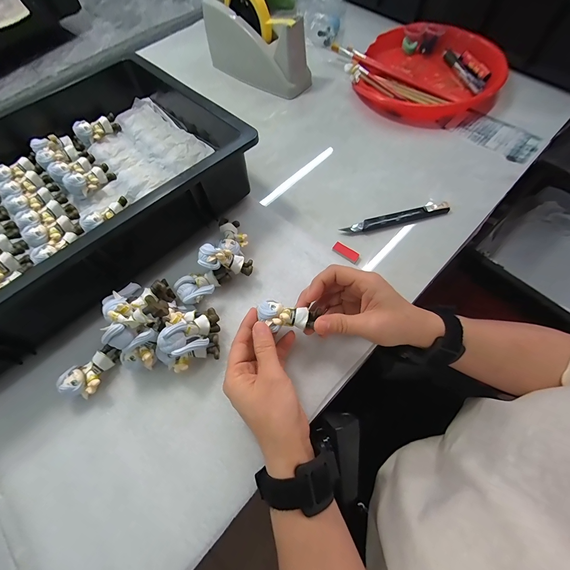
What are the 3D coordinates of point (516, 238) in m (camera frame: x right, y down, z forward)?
(0.552, -0.110, 0.656)

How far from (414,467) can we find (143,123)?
0.600m

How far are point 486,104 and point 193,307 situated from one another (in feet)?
1.831

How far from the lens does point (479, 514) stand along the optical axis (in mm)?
188

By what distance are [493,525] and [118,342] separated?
1.056ft

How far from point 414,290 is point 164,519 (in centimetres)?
34.3

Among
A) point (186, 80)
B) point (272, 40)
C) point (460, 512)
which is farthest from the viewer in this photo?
point (186, 80)

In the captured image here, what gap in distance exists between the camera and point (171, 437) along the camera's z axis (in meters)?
0.270

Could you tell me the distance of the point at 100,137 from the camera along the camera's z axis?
42.3 cm

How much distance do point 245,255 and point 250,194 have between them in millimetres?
112

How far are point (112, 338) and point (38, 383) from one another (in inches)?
4.65

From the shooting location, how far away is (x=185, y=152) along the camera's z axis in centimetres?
39.7

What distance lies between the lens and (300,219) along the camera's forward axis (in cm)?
38.0

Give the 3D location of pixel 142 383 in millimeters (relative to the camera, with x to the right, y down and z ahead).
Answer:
(-152, 104, 292)

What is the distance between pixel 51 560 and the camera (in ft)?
0.767

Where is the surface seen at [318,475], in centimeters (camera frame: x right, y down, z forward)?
(2.6, 15.1, 21.7)

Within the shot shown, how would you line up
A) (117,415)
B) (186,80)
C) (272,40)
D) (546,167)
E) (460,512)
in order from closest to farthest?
(460,512) < (117,415) < (272,40) < (186,80) < (546,167)

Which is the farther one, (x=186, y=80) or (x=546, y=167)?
(x=546, y=167)

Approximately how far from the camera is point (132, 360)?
11.05 inches

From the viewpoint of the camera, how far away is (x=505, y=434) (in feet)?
0.763

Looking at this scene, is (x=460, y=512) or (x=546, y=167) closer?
(x=460, y=512)

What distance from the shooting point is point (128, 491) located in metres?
0.252

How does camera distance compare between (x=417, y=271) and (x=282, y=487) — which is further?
(x=417, y=271)
